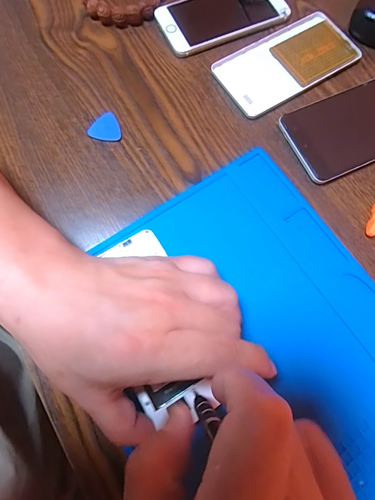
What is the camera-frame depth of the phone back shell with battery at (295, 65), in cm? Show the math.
Opposite edges: (228, 95), (342, 32)
Real size across the view: about 13.2 cm
Size in the image = sqrt((342 - 228)^2 + (95 - 32)^2) = 130 px
Focal length: about 290 px
Distance = focal length * real size / size in the image = 290 * 13.2 / 130 = 29.4 cm
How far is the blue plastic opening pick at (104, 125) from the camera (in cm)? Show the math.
Opposite edges: (86, 131), (121, 131)
Real size across the view: about 3.2 cm
Size in the image = 121 - 86 = 35 px
Distance = focal length * real size / size in the image = 290 * 3.2 / 35 = 26.5 cm
